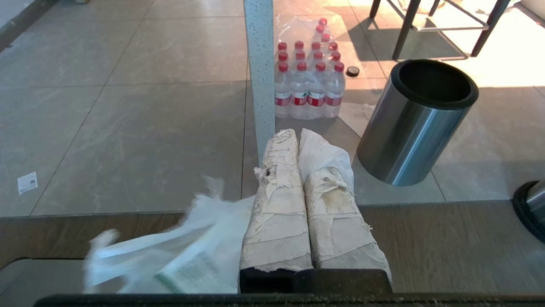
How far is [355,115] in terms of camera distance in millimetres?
1064

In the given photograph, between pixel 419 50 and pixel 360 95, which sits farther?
pixel 419 50

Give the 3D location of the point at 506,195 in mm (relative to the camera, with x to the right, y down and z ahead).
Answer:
(728, 120, 845)

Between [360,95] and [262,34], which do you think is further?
[360,95]

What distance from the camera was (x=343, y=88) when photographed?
37.64 inches

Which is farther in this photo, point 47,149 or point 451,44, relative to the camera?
point 451,44

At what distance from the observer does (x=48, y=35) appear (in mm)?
1482

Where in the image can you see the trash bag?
[178, 255]

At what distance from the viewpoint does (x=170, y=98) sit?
1.146 metres

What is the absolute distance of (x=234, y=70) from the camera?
1268mm

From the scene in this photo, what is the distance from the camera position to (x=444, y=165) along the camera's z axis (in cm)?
91.6

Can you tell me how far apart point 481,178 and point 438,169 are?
0.132 m

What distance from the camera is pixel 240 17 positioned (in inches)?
63.19

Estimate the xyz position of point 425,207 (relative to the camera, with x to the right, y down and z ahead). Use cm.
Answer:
(45.8, 15.4, 81.9)

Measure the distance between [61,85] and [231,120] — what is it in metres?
0.802

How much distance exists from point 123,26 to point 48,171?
1.015 m

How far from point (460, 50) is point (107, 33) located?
6.087 feet

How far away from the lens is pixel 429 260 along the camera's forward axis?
2.386ft
